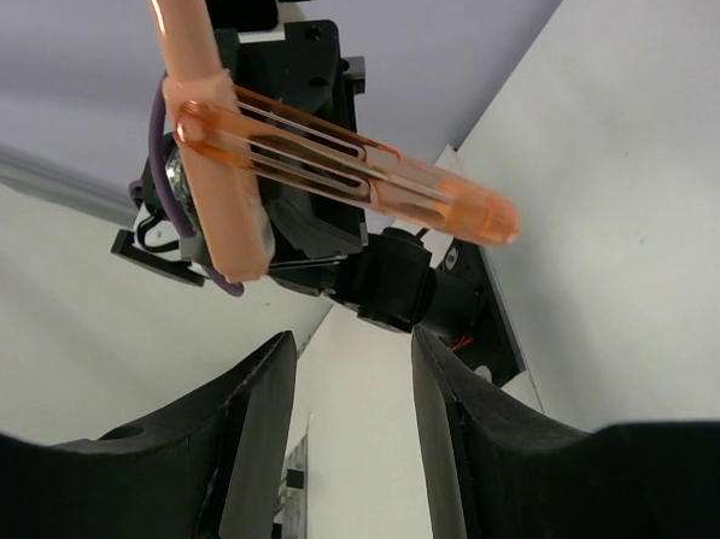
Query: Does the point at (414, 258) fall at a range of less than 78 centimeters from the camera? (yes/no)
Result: Yes
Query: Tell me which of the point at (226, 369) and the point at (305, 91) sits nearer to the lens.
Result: the point at (305, 91)
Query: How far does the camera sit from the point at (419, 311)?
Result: 43.6 centimeters, roughly.
